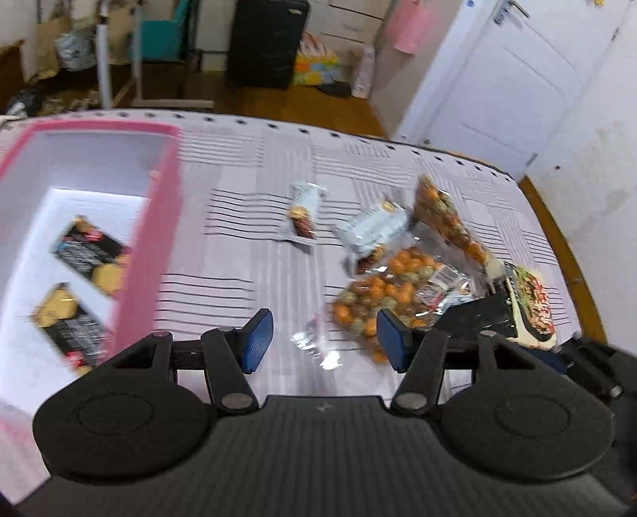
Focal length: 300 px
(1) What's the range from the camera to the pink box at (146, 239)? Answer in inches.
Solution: I'd estimate 7.6 inches.
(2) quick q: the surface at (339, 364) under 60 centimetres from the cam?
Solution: Yep.
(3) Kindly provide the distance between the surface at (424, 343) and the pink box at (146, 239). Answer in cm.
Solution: I get 19.7 centimetres.
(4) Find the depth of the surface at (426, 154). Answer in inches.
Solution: Somewhere near 21.5 inches.
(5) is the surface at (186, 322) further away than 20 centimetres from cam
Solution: Yep.
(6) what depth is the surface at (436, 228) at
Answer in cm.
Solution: Somewhere near 35.1 centimetres.
